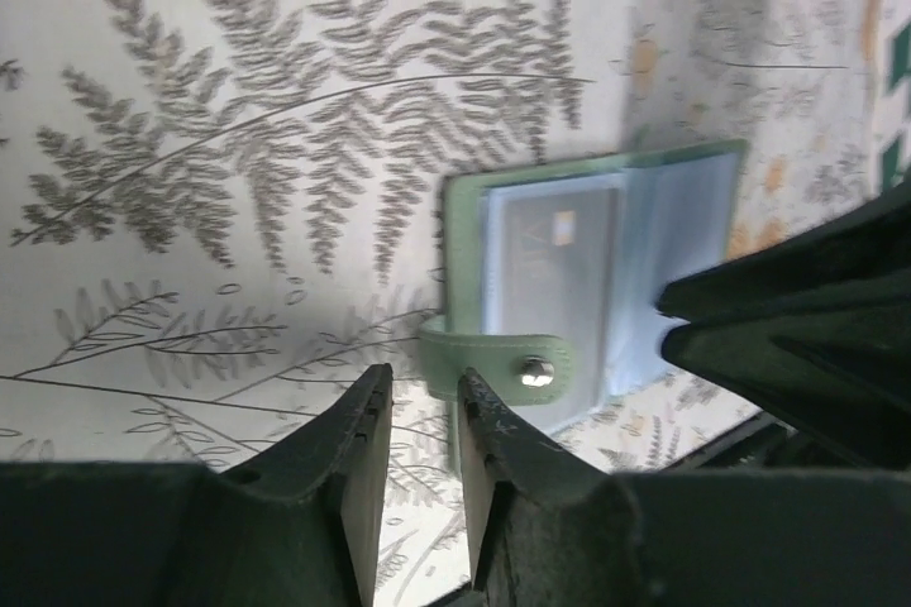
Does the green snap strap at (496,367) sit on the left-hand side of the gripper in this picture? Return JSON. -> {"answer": false}
